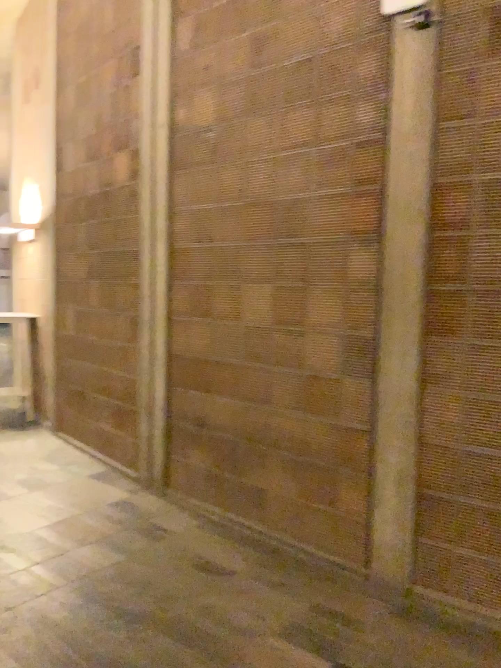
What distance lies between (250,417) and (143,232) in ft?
5.29

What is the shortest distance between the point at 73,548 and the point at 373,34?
10.6ft

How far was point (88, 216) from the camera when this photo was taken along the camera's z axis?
16.4 feet

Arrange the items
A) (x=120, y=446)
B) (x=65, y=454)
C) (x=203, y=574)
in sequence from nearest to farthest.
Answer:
(x=203, y=574) → (x=120, y=446) → (x=65, y=454)

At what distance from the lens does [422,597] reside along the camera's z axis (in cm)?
276

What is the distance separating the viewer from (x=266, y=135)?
3.32 m

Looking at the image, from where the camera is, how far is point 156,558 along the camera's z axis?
3.12 metres

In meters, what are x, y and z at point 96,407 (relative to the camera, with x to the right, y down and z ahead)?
(-1.36, 0.66, 4.90)

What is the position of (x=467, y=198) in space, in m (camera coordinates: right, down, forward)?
(1.00, -0.62, 2.58)

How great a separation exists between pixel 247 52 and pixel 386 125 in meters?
1.14

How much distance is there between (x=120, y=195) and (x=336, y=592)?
10.8ft

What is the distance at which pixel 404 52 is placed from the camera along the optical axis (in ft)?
8.83

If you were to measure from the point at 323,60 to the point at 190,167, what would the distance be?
115cm

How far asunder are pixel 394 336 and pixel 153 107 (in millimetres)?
2481

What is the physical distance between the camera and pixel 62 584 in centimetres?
282

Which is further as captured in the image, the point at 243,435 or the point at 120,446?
the point at 120,446

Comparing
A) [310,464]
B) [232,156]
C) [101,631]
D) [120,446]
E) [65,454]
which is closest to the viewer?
[101,631]

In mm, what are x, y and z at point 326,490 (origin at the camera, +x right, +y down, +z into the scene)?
(420, 893, 3141)

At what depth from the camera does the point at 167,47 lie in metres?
3.90

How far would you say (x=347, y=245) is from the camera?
298 cm

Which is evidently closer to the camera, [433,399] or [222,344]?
[433,399]

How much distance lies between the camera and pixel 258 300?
3.41 m

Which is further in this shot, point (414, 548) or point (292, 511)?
point (292, 511)
